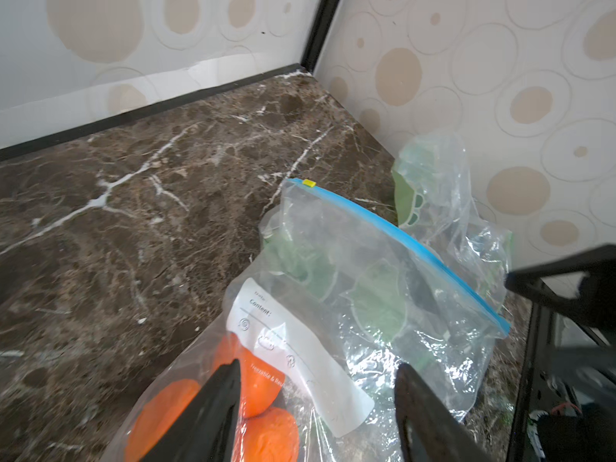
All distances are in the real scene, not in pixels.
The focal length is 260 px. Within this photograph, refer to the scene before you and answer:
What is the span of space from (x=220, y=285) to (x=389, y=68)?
54.6 centimetres

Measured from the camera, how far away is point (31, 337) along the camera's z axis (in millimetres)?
250

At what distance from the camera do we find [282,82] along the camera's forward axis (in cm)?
55.9

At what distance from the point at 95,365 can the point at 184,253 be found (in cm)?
13.1

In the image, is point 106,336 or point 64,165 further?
point 64,165

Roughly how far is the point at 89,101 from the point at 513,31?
666 mm

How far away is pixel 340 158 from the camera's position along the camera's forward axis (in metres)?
0.518

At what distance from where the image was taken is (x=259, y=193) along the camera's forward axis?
41.1 cm

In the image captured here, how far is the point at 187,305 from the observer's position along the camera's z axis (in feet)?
1.008

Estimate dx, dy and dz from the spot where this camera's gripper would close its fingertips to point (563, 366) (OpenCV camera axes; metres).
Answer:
(0.149, 0.025, 0.054)

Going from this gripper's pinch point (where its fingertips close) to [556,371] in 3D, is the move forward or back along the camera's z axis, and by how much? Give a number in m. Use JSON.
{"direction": "forward", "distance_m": 0.057}

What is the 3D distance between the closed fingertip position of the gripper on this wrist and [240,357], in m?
0.137

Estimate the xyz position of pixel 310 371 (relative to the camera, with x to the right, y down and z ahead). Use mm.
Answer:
(3, 110, 217)

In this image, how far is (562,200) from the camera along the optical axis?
483mm

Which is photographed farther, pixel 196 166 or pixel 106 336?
pixel 196 166

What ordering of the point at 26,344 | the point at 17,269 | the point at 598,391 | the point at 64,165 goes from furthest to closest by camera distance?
1. the point at 64,165
2. the point at 17,269
3. the point at 26,344
4. the point at 598,391

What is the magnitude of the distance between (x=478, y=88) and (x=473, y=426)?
53.6cm

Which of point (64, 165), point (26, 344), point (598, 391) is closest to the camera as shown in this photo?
point (598, 391)

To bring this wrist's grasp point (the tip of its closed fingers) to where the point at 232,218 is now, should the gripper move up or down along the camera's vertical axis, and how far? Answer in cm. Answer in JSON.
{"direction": "up", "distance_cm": 6.7}

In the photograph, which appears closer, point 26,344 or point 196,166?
point 26,344

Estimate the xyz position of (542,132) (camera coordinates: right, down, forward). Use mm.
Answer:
(423, -167, 453)

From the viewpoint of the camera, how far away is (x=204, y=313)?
0.309m

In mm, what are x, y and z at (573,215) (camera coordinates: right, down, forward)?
(512, -28, 483)

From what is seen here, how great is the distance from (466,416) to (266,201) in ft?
1.372

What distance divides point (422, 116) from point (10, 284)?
2.265 feet

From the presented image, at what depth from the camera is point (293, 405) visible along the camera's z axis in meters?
0.229

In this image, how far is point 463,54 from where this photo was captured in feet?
1.543
